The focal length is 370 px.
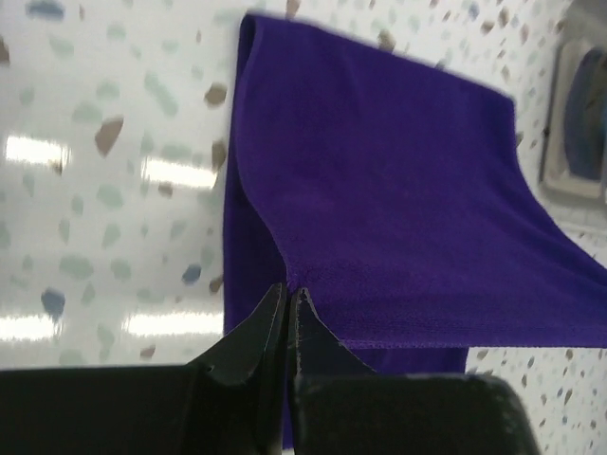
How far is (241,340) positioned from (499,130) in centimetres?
41.2

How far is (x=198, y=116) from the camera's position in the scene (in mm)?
271

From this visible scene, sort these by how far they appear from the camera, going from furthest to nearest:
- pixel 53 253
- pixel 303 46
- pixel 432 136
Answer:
pixel 432 136, pixel 303 46, pixel 53 253

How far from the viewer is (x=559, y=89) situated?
1.496 ft

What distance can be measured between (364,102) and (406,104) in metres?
0.048

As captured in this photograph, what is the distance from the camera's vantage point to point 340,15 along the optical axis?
1.044 ft

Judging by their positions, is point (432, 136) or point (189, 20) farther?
point (432, 136)

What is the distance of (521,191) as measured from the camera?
15.51 inches

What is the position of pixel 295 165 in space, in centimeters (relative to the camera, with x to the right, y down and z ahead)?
(-1.2, -5.3, 30.0)

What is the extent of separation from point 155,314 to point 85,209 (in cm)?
8.7

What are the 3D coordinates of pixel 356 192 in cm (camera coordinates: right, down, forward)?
(4.0, -3.3, 32.1)

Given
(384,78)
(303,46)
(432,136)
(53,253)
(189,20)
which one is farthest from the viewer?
(432,136)

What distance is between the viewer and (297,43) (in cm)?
29.1

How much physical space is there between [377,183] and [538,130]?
0.899 feet

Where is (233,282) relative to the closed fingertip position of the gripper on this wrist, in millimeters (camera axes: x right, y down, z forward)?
(-51, 16, 139)

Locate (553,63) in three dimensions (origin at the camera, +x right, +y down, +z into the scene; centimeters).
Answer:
(31.0, -21.2, 46.5)

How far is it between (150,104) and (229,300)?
15.4 centimetres

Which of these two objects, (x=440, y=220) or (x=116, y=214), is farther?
(x=440, y=220)

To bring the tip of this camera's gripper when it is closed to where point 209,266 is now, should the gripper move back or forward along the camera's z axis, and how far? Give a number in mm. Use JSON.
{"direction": "forward", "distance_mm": 136}

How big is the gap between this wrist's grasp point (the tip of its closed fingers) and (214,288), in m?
0.156

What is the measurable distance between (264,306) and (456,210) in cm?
30.0

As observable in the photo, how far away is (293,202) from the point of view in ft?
0.944

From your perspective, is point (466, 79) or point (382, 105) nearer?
point (382, 105)

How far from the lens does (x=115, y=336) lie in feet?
0.844

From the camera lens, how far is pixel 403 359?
1.136 feet

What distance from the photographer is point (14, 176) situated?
224 mm

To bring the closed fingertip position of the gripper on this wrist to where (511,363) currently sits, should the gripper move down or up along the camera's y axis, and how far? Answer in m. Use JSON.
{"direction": "down", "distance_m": 0.150}
